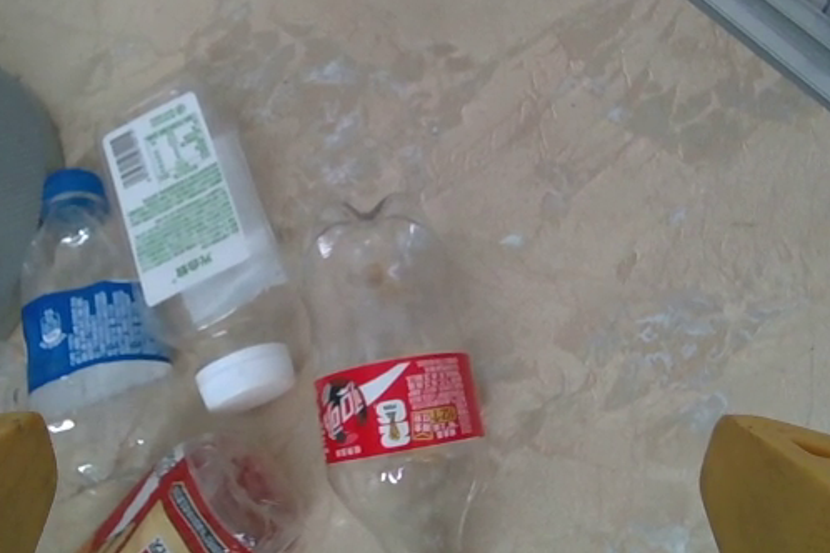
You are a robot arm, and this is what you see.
**In a top-to-bottom list of what's in the photo, would the white-labelled bottle @ column 195, row 215 be placed ahead of the blue-labelled bottle @ column 95, row 315?
A: yes B: no**
A

**Zoomed in at the top of this image and scrolling down, which of the blue-labelled bottle @ column 95, row 315 or the white-labelled bottle @ column 195, row 215 comes into view first?
A: the white-labelled bottle B: the blue-labelled bottle**
A

